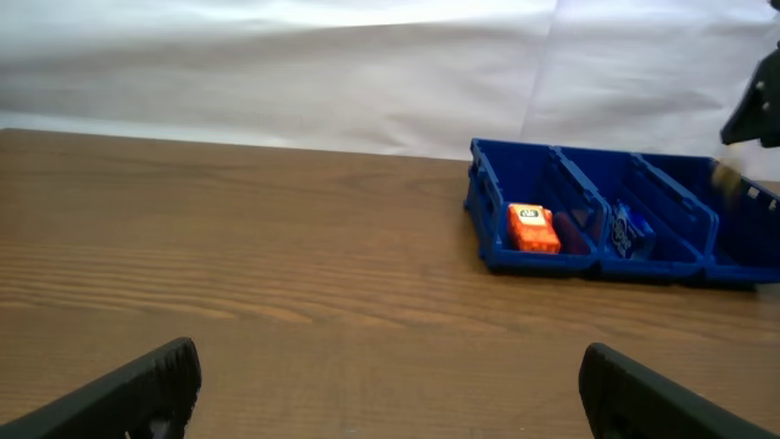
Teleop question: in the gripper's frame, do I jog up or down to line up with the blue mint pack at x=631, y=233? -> Down.
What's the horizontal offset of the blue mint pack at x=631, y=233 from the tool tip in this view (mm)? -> 233 millimetres right.
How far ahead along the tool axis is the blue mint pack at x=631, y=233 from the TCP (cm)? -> 29.2 centimetres.
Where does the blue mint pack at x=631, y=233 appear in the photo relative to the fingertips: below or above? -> Above.
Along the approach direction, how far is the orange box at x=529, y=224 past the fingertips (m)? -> 0.277 metres.
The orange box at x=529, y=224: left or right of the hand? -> Right.
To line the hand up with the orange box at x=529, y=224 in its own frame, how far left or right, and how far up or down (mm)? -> 125 millimetres right, 100 millimetres down.
